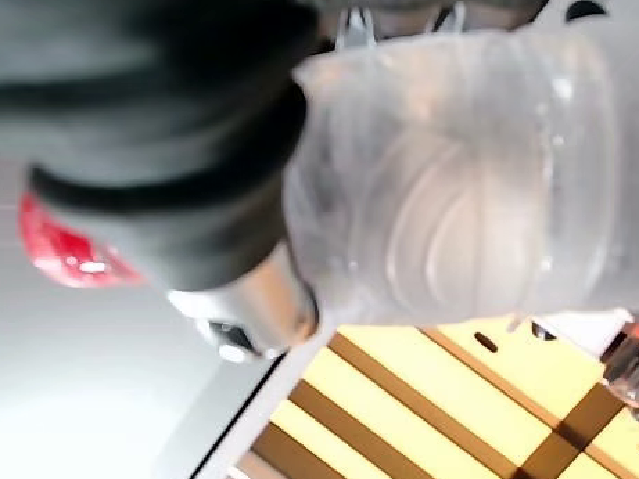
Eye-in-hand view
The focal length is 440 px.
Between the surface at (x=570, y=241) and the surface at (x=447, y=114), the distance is 4.8 cm.
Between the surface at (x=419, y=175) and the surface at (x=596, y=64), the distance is 5.2 cm.
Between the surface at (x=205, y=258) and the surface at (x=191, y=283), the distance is 0.9 cm.
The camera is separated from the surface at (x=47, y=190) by 8.8 cm.
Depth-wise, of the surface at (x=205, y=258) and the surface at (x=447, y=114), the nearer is the surface at (x=205, y=258).
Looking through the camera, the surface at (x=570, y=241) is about 11.7 cm away.
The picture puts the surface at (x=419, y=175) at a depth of 11.1 cm.
